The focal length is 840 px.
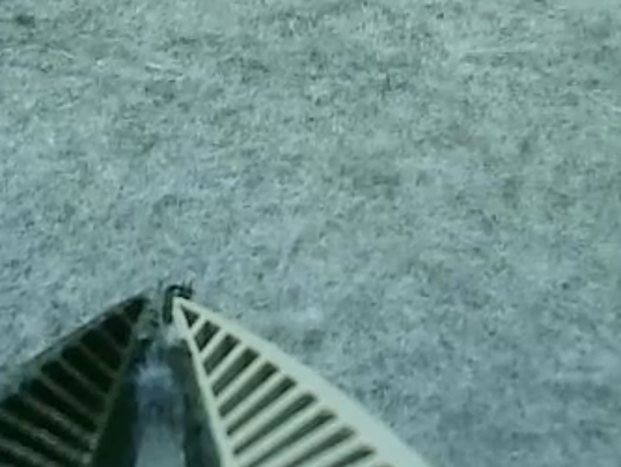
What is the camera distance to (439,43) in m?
0.200

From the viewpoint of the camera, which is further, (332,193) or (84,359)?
(332,193)

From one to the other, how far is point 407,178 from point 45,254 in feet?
0.274

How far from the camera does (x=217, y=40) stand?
0.676 ft

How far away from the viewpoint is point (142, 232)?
0.188 metres

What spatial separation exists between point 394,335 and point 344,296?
0.013m

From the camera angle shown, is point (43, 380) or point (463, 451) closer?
point (43, 380)

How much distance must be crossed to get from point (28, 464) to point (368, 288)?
3.84 inches

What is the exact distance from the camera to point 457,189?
18.6 centimetres

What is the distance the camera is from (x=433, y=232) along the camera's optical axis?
18.3 cm

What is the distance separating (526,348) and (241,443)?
89 mm

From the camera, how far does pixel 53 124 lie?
20.2 cm

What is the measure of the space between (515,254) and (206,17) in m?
0.095

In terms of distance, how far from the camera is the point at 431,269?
179mm

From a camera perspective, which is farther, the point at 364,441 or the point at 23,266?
the point at 23,266

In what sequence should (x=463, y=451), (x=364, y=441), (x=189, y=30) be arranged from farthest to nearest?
(x=189, y=30) → (x=463, y=451) → (x=364, y=441)

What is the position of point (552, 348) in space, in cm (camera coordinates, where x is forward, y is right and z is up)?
(17.2, 4.6, -2.2)

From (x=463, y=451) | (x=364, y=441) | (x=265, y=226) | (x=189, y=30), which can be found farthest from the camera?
(x=189, y=30)

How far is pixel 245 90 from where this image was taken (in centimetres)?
20.0

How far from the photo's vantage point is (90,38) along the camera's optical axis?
21.0 cm

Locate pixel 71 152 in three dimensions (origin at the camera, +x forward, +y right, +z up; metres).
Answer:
(0.198, -0.058, 0.019)

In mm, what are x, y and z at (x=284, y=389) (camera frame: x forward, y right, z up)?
(110, -3, -20)

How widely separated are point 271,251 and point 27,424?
0.298 feet
